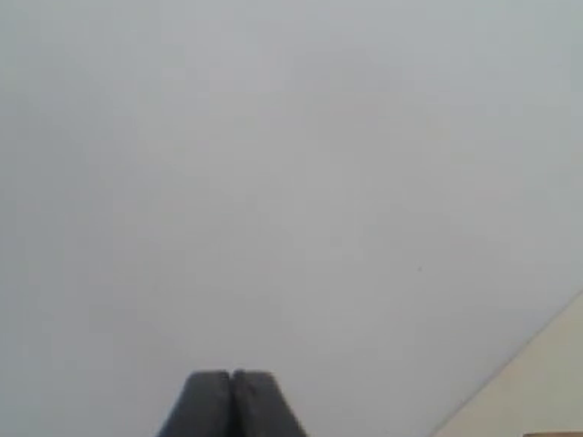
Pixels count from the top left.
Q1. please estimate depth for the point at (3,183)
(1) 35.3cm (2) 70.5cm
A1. 2

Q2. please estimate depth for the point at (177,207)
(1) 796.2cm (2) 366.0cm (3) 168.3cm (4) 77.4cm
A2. 4

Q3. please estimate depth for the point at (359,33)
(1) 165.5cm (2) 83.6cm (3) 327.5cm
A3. 2

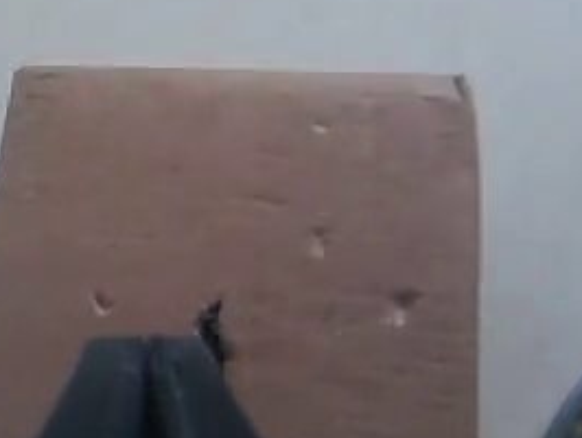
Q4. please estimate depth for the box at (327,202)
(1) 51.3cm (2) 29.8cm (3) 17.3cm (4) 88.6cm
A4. 2

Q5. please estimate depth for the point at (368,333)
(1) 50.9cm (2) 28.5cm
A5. 2

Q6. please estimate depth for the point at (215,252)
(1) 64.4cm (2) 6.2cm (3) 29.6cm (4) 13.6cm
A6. 3

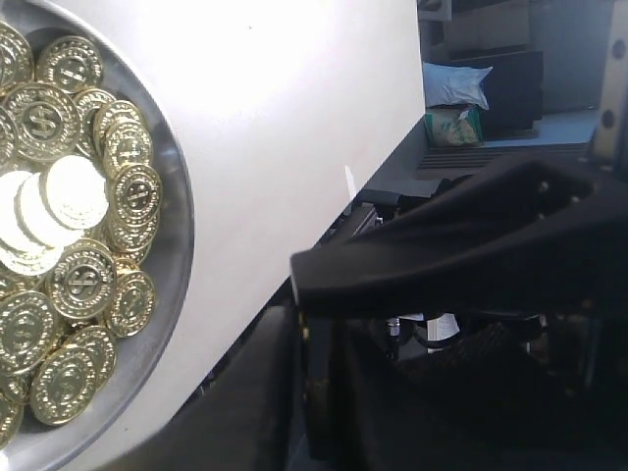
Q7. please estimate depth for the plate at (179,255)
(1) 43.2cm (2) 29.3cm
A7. 2

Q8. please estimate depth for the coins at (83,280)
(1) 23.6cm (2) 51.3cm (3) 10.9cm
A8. 1

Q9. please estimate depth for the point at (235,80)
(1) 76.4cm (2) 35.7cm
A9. 2

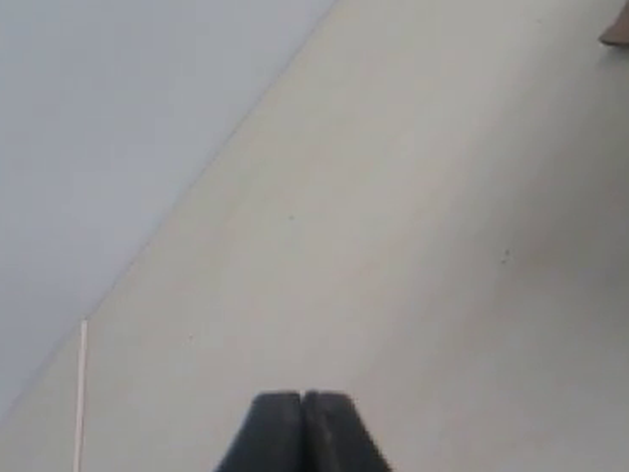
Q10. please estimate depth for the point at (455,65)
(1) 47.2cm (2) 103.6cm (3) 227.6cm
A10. 1

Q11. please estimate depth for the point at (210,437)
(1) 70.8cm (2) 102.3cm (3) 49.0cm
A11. 3

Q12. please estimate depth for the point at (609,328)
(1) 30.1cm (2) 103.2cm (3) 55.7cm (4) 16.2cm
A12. 1

